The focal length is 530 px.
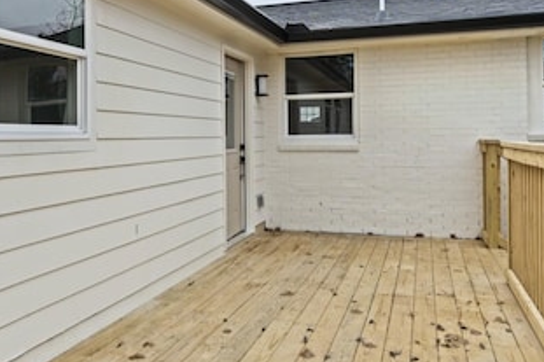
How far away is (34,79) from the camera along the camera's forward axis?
2.89 m

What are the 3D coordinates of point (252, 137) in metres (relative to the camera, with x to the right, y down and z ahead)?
(-0.26, -0.56, 6.72)

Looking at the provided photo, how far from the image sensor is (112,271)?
11.7ft

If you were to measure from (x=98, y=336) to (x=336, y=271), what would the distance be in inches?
94.5

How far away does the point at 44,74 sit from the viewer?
298 cm

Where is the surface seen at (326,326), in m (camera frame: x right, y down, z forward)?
(0.35, 0.95, 3.56)

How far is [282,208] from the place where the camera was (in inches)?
285

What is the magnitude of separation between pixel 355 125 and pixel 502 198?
1948 mm

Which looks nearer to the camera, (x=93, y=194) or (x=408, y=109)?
(x=93, y=194)

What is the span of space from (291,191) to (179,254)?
2.85 metres

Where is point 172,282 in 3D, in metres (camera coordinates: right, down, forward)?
(-0.85, 0.85, 4.45)

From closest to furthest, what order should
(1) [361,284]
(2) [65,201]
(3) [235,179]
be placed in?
(2) [65,201] < (1) [361,284] < (3) [235,179]

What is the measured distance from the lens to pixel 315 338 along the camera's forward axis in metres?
3.33

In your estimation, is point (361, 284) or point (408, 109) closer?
point (361, 284)

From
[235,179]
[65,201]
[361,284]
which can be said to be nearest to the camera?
[65,201]

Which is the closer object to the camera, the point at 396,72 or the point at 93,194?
the point at 93,194

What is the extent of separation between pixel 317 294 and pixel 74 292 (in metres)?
1.93

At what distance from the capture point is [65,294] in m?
3.08

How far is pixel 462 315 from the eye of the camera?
384 centimetres

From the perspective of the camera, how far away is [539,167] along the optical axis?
3364 mm

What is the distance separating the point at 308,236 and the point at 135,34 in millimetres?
3736

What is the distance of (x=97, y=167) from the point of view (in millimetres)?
3397

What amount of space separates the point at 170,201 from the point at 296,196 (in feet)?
9.77
